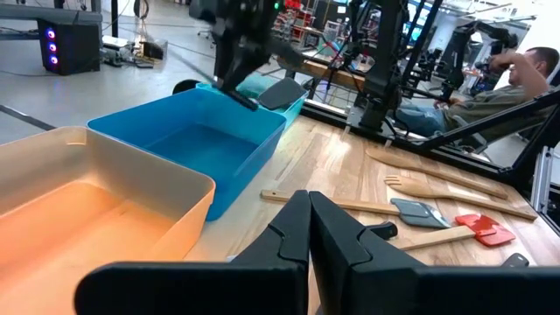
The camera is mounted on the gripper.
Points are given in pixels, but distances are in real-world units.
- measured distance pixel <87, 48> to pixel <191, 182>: 362 centimeters.
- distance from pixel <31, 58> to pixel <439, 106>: 397 centimeters.
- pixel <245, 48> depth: 37 centimeters.
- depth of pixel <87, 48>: 303 centimeters.
